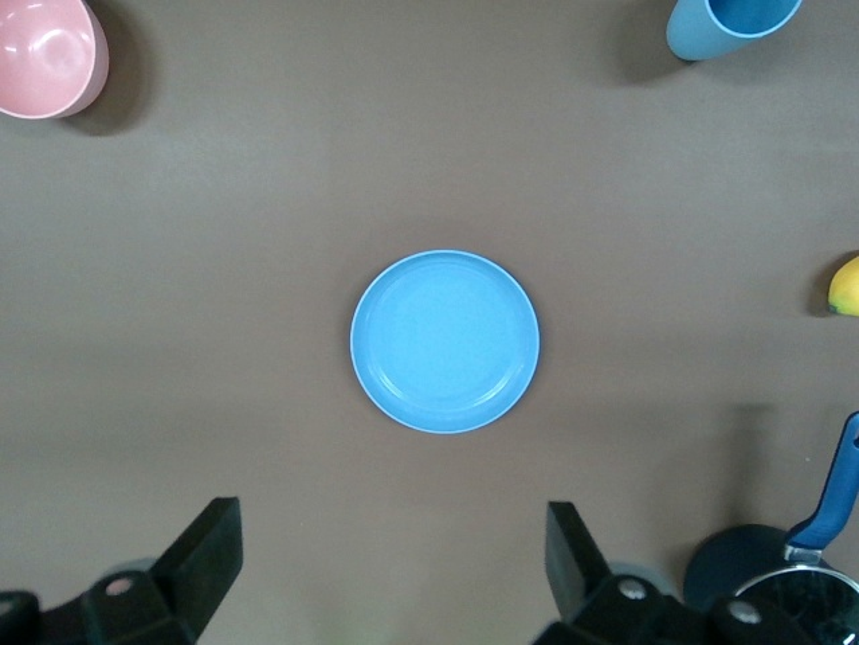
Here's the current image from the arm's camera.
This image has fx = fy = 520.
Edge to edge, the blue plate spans 20 cm.
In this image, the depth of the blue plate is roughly 56 cm.
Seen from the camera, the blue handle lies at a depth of 52 cm.
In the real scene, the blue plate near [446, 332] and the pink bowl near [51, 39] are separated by 50 cm, point to point.
